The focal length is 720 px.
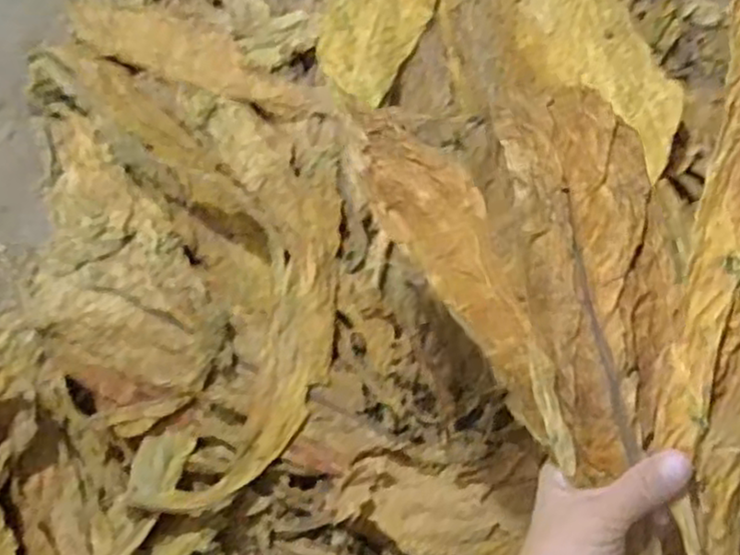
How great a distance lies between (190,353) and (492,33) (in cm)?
41.7

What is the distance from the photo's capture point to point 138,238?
694 mm

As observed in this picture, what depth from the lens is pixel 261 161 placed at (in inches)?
28.64

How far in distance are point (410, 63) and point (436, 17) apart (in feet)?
0.20

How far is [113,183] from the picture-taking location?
2.357ft

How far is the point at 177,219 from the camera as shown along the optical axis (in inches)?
27.59

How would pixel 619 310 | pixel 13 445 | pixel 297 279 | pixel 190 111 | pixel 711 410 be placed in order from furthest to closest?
pixel 190 111, pixel 297 279, pixel 13 445, pixel 619 310, pixel 711 410

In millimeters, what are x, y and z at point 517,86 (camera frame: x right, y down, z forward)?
(145, -187, 684)

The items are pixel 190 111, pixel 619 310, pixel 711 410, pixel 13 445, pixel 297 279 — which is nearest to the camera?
pixel 711 410

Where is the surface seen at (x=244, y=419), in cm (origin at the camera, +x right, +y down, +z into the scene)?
(-10.4, 12.1, 64.5)

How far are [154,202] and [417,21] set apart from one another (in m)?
0.32

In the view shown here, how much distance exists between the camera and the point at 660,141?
645 mm

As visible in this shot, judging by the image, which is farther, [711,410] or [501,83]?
[501,83]

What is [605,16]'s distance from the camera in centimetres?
71.3

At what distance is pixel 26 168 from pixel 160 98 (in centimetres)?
18.7

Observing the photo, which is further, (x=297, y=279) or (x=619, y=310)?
(x=297, y=279)

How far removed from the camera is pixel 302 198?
0.69m

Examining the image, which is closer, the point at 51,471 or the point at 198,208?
the point at 51,471

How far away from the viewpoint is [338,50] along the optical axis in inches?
28.56

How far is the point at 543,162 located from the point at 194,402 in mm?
382

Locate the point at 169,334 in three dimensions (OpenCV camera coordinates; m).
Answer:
(-0.173, 0.050, 0.675)

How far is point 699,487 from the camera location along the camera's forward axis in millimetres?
334

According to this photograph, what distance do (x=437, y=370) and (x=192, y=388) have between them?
0.21 m
